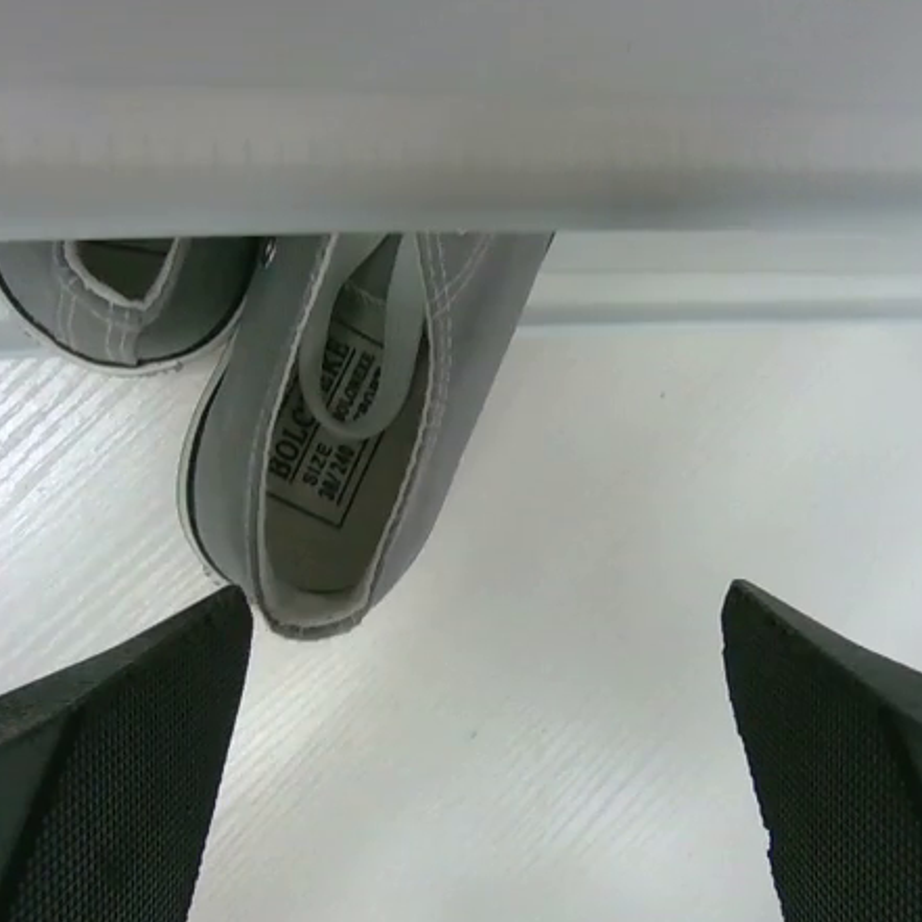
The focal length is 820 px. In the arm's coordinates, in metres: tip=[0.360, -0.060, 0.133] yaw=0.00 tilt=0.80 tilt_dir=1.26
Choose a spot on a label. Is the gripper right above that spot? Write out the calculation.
Label: at (316, 469)
Where the gripper would land: (374, 516)
Offset right in the picture ≈ -0.017 m
Offset up in the picture ≈ 0.015 m
Picture right, in the arm's axes = (cos(yaw), sin(yaw)) = (cos(0.00), sin(0.00)) = (1.000, 0.000)
Picture up, in the arm's axes = (-sin(yaw), cos(yaw)) = (0.000, 1.000)
Move = offset right × picture right + offset up × picture up = -0.017 × (1.000, 0.000) + 0.015 × (0.000, 1.000) = (-0.017, 0.015) m
New position = tip + move = (0.360, -0.060) + (-0.017, 0.015) = (0.343, -0.045) m
Distance to move = √((-0.017)² + 0.015²) = 0.023 m
Lined up (within 0.02 m)? 0.023 ≥ 0.02, so no
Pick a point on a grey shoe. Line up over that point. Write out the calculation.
Grey shoe: at (339, 410)
Where the gripper would land: (374, 516)
Offset right in the picture ≈ -0.009 m
Offset up in the picture ≈ 0.033 m
Picture right, in the arm's axes = (cos(yaw), sin(yaw)) = (cos(0.00), sin(0.00)) = (1.000, 0.000)
Picture up, in the arm's axes = (-sin(yaw), cos(yaw)) = (0.000, 1.000)
Move = offset right × picture right + offset up × picture up = -0.009 × (1.000, 0.000) + 0.033 × (0.000, 1.000) = (-0.009, 0.033) m
New position = tip + move = (0.360, -0.060) + (-0.009, 0.033) = (0.351, -0.027) m
Distance to move = √((-0.009)² + 0.033²) = 0.034 m
Lined up before the move (within 0.02 m)? 0.034 ≥ 0.02, so no
